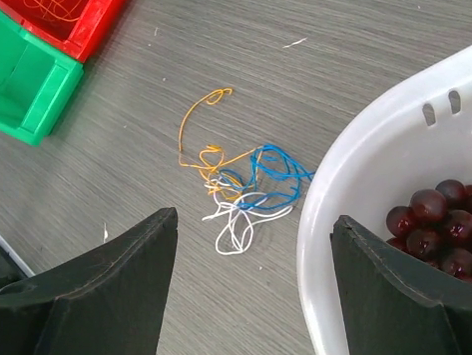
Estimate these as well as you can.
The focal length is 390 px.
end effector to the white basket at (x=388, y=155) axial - 48 millimeters
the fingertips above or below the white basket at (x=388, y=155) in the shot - below
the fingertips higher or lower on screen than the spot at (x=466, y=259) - higher
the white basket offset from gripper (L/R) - right 65 millimeters
